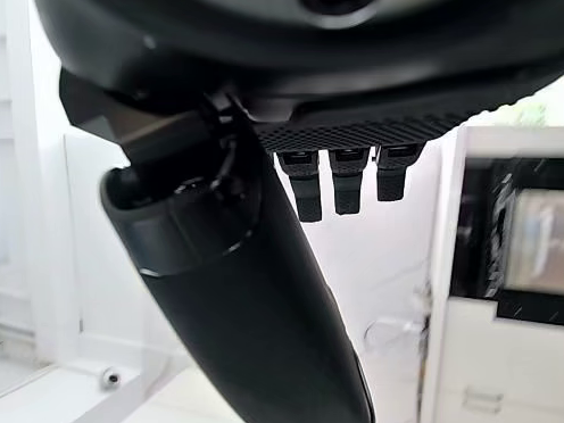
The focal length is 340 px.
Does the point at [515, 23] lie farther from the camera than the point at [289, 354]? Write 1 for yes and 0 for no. 0
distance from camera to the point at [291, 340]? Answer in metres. 0.067 m
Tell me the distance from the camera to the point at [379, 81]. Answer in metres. 0.055 m
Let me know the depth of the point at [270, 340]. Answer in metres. 0.067 m
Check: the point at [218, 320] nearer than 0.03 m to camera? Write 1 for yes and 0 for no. 0
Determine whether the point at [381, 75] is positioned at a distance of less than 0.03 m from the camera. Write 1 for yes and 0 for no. 0
